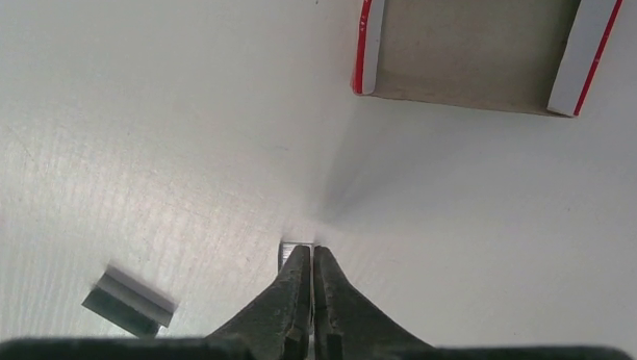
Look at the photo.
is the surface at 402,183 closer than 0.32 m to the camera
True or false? True.
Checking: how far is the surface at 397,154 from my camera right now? 0.150 m.
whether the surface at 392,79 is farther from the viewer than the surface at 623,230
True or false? False.
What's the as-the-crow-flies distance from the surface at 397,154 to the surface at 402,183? 0.011 m.
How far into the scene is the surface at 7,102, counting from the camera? 0.144 m.
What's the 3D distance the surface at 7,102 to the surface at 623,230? 0.216 m.
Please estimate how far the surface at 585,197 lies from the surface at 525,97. 0.045 m.
